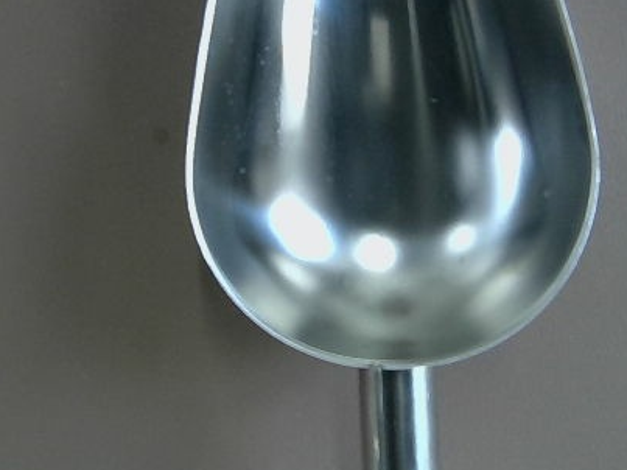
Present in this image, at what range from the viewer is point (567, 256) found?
0.180 metres

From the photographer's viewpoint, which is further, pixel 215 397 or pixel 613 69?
pixel 215 397

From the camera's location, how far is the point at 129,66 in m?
0.221

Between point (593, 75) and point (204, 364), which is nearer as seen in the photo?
point (593, 75)

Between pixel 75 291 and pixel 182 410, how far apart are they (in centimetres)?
5.2

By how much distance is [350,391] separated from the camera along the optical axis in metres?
0.230

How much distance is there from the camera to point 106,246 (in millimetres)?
230

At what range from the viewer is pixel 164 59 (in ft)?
0.720

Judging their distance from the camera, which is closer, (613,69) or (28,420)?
(613,69)

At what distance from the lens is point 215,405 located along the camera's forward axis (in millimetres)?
234

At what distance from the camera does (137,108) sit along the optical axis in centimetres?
22.2

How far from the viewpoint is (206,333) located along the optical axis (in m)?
0.231

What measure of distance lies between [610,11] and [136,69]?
0.468 ft

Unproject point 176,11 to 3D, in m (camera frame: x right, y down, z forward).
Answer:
(-0.042, -0.069, 0.217)

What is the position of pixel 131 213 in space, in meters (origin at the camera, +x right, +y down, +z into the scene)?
(-0.058, -0.007, 0.227)

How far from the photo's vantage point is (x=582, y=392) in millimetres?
224

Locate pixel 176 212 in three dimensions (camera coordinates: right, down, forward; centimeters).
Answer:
(-4.3, -0.7, 22.6)

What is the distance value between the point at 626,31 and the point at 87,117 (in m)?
0.164

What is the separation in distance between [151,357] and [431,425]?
9.1 centimetres

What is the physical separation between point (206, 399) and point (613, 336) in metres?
0.127

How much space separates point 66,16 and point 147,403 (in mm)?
126
